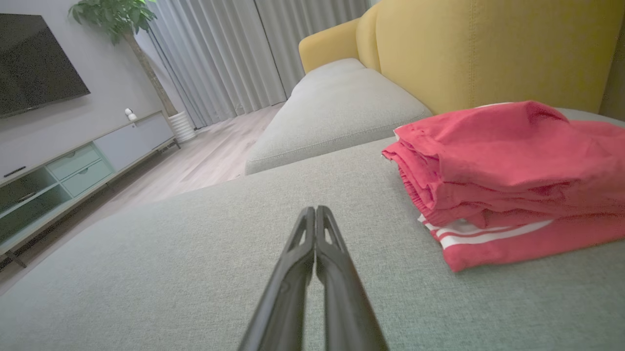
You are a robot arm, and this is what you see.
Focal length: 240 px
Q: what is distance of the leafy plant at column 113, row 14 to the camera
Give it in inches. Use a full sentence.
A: In camera coordinates, the leafy plant at column 113, row 14 has a depth of 98.3 in.
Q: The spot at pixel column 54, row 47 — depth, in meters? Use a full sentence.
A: From the viewpoint of this photo, the spot at pixel column 54, row 47 is 2.004 m away.
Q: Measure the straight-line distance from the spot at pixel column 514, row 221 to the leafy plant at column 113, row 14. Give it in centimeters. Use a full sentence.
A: Going straight from the spot at pixel column 514, row 221 to the leafy plant at column 113, row 14 covers 385.2 cm.
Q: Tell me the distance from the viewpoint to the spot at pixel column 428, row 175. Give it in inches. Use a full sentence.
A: The spot at pixel column 428, row 175 appears at a camera distance of 7.6 in.
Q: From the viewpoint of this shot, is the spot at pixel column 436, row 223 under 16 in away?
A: Yes.
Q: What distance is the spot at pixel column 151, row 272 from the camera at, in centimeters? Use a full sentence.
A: The z-distance from the camera to the spot at pixel column 151, row 272 is 29.0 cm.
